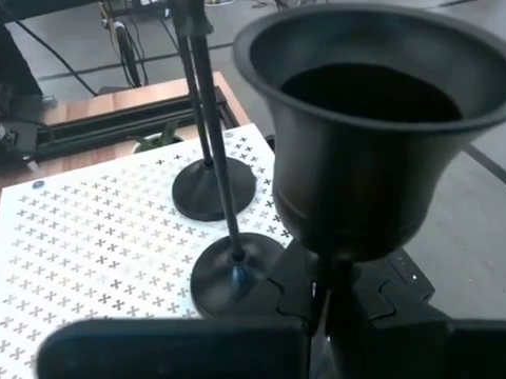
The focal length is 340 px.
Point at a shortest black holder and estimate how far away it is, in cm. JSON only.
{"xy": [224, 279], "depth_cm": 19.4}
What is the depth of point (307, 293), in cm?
6.8
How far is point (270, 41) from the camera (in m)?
0.070
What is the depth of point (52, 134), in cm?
56.3
